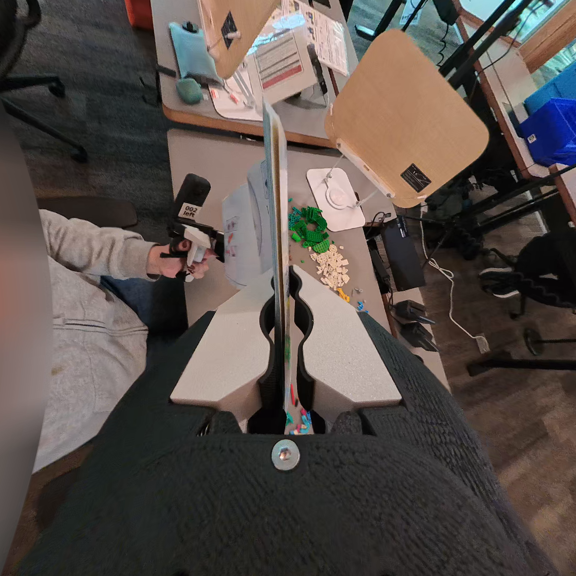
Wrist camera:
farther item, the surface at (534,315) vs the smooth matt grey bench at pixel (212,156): the surface at (534,315)
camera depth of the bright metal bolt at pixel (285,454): 5.2cm
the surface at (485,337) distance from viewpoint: 202.4cm
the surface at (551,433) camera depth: 202.1cm
